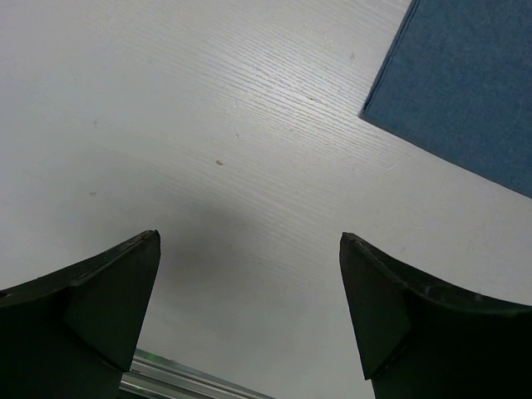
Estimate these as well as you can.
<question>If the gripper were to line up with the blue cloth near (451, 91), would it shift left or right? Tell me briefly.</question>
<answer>For the blue cloth near (451, 91), it's right.</answer>
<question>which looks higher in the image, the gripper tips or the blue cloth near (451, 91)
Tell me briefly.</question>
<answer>In the image, the blue cloth near (451, 91) appears higher than the gripper tips.</answer>
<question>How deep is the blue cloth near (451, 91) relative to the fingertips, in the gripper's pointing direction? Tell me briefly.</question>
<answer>Roughly 7.3 inches ahead of the tips.</answer>
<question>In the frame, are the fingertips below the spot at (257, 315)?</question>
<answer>No.</answer>
